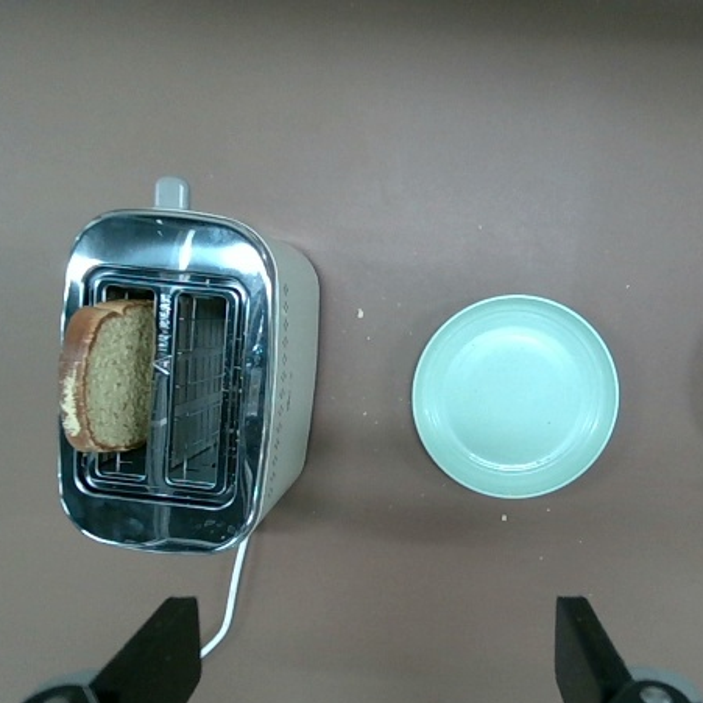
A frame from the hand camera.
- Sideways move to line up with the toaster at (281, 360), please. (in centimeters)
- Left 9.2 centimeters.
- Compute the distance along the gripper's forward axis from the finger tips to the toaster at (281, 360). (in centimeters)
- 29.0 centimeters.
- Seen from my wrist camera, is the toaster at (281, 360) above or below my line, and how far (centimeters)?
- Up 5.2 centimeters.
